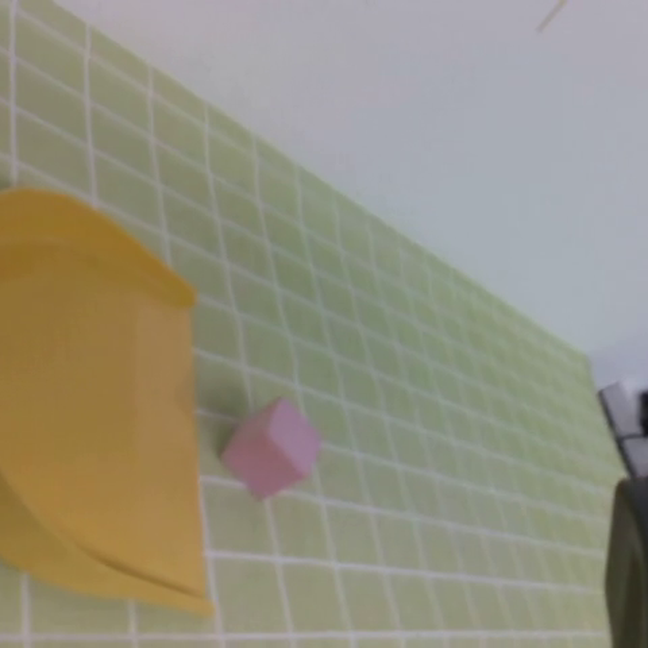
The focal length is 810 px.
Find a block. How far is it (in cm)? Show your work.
Position in the image: (270, 446)
Edges: (236, 476), (310, 424)
Size in pixels = √((310 − 236)² + (476 − 424)²) = 90 px
True size ≈ 4.9 cm
Depth = focal length × true size ÷ size in pixels = 810 × 4.9 ÷ 90 = 44.1 cm
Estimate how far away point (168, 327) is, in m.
0.452
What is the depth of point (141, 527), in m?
0.370
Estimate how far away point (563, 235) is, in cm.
86.3
